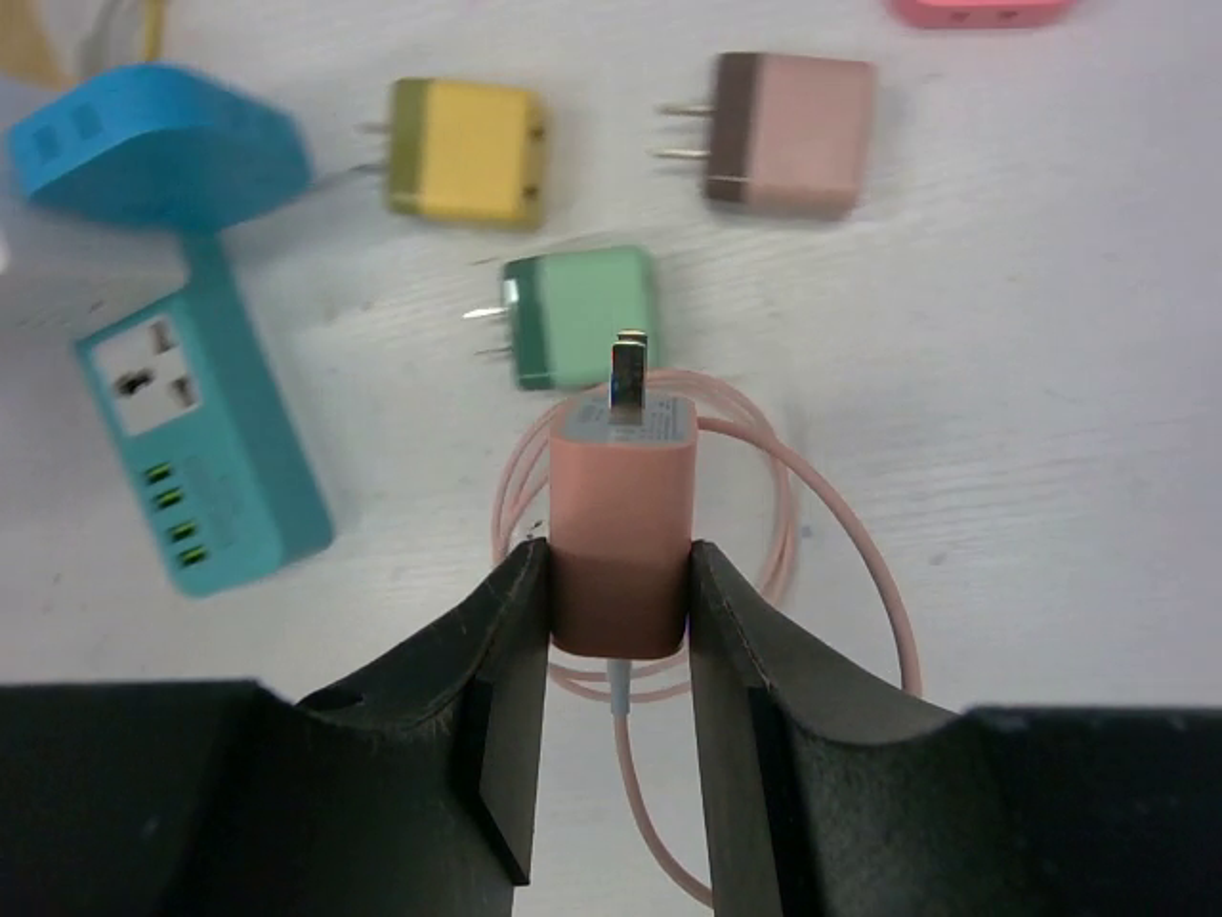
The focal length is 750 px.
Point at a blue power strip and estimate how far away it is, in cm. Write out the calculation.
Location: (180, 381)
Edge pixels: (150, 305), (260, 576)
Span in pixels = sqrt((260 - 150)^2 + (576 - 305)^2) = 292 px
Physical span: about 9.8 cm
Depth = focal length * physical span / span in pixels = 750 * 9.8 / 292 = 25.2 cm
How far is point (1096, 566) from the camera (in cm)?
23.9
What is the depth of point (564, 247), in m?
0.252
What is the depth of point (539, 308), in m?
0.230
